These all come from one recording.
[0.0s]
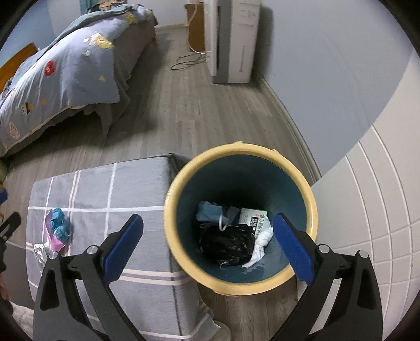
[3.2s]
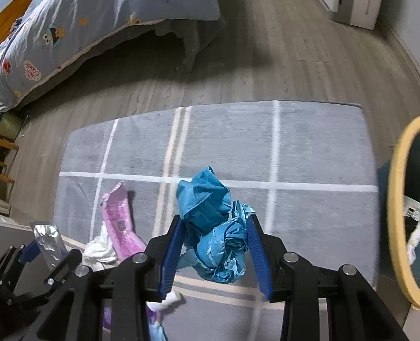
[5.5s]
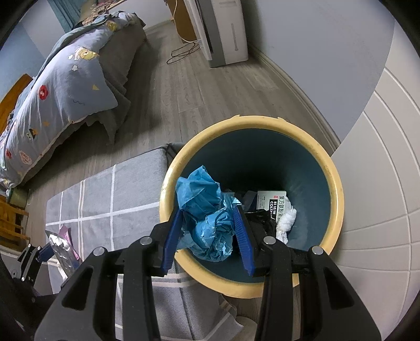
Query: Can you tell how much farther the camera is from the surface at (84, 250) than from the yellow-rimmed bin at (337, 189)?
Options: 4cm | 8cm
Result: 8cm
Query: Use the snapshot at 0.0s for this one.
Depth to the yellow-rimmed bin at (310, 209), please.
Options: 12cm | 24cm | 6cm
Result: 24cm
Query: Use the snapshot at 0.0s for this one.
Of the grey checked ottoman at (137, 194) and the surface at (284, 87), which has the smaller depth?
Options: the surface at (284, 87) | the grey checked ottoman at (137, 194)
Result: the grey checked ottoman at (137, 194)
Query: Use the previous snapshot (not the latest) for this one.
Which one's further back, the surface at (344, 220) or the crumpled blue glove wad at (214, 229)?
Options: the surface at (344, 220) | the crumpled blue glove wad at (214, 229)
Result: the surface at (344, 220)
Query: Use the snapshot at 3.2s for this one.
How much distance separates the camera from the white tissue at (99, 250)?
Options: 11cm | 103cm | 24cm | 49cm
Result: 24cm
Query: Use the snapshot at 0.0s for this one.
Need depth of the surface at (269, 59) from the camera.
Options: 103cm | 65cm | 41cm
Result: 65cm
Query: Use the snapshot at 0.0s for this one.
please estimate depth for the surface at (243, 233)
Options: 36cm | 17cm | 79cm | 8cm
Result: 36cm
